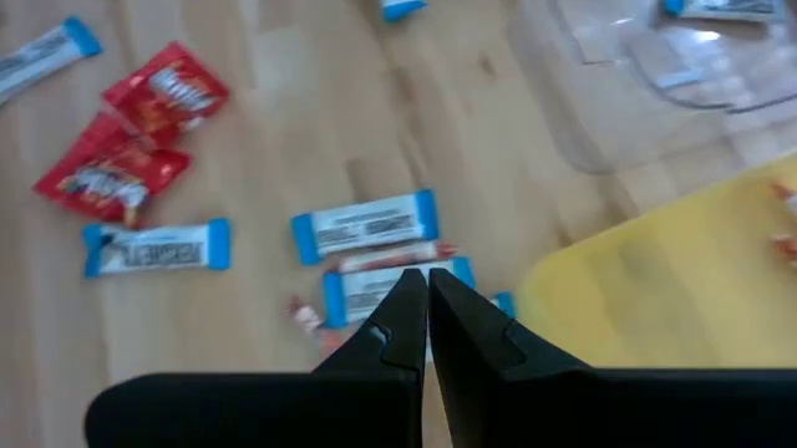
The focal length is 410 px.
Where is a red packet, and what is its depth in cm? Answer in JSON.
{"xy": [169, 95], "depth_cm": 29.5}
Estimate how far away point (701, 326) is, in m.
0.260
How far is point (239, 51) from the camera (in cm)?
31.5
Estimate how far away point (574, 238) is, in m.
0.276
